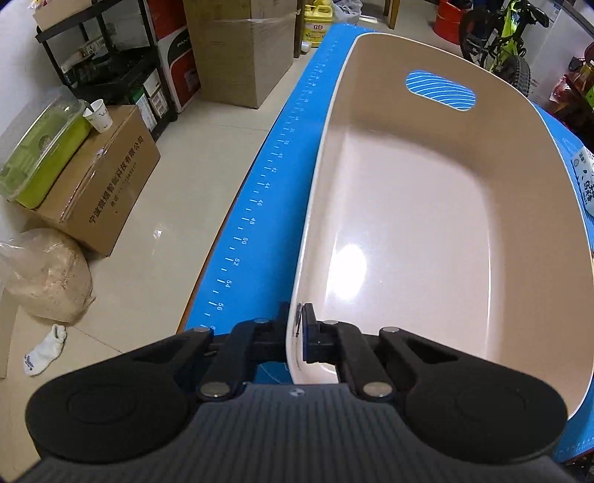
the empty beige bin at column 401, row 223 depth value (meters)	0.241
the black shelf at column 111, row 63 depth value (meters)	0.539
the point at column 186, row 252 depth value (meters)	0.694
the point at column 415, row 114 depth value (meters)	0.258
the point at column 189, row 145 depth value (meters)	0.842
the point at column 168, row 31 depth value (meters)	0.609
